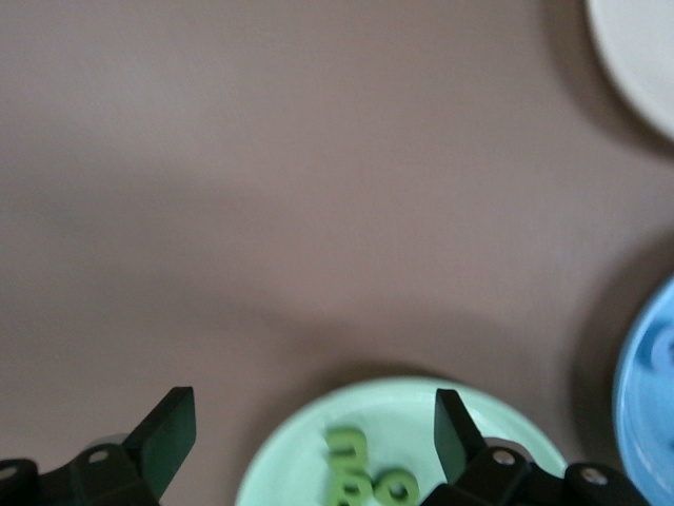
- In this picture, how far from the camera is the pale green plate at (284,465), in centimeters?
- The pale green plate at (284,465) sits about 23.9 cm away.
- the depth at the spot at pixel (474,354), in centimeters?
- I'd estimate 24.3 cm.
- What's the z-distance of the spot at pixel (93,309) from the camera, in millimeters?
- Roughly 251 mm.
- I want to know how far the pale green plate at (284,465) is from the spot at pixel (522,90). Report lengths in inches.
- approx 10.0 in
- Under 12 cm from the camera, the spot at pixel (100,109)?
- no
